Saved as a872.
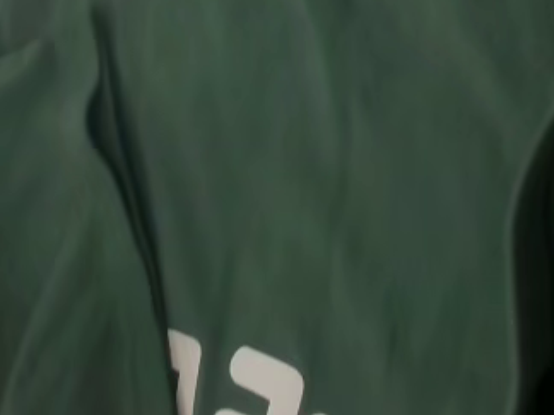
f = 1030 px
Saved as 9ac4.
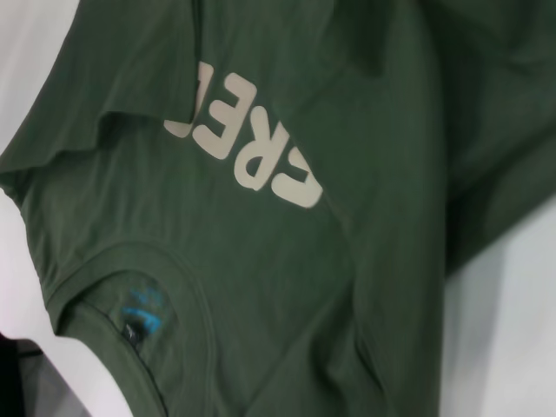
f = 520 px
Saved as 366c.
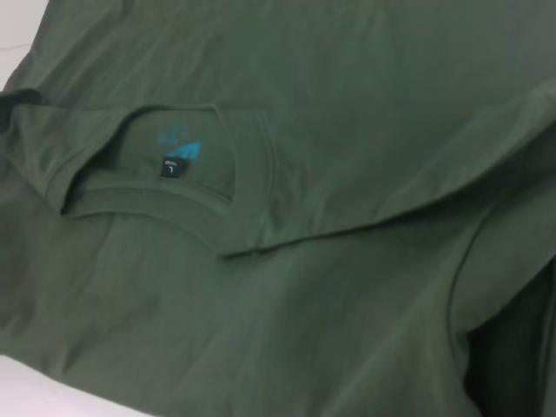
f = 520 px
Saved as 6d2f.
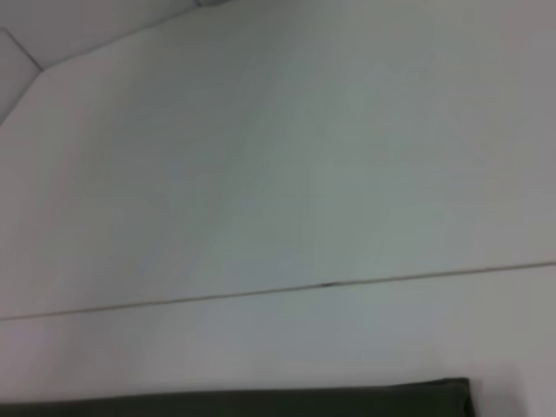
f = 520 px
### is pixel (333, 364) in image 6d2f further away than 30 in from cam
No

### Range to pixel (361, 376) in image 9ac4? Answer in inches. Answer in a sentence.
The distance between the lens and pixel (361, 376) in image 9ac4 is 10.1 in.

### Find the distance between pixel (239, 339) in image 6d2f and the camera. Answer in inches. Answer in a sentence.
Pixel (239, 339) in image 6d2f is at a depth of 15.6 in.

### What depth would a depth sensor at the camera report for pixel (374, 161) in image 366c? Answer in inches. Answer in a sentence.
The range from the camera to pixel (374, 161) in image 366c is 11.1 in.

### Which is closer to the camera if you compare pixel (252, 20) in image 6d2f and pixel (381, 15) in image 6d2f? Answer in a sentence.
Checking pixel (252, 20) in image 6d2f against pixel (381, 15) in image 6d2f, the one with less depth is pixel (381, 15) in image 6d2f.

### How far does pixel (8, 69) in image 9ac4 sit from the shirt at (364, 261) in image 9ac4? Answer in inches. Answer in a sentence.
The 3D distance between the shirt at (364, 261) in image 9ac4 and pixel (8, 69) in image 9ac4 comes to 19.0 in.

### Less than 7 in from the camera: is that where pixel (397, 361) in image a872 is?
No

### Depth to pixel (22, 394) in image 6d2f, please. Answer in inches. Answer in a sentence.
The distance between the camera and pixel (22, 394) in image 6d2f comes out to 18.4 in.

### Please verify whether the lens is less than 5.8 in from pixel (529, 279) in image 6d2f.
No

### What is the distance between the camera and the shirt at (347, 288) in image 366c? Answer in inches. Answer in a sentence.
The distance between the lens and the shirt at (347, 288) in image 366c is 9.9 in.

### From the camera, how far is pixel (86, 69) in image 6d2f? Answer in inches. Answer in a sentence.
The camera sees pixel (86, 69) in image 6d2f at a depth of 39.1 in.

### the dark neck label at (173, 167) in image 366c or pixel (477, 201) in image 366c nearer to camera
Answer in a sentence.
Looking at the dark neck label at (173, 167) in image 366c and pixel (477, 201) in image 366c, what sits nearer the lens is pixel (477, 201) in image 366c.

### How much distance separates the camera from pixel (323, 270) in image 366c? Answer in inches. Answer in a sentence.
Pixel (323, 270) in image 366c lies at roughly 10.3 in from the camera.

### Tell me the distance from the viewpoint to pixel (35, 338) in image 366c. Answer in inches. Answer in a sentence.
The z-distance from the camera to pixel (35, 338) in image 366c is 13.5 in.

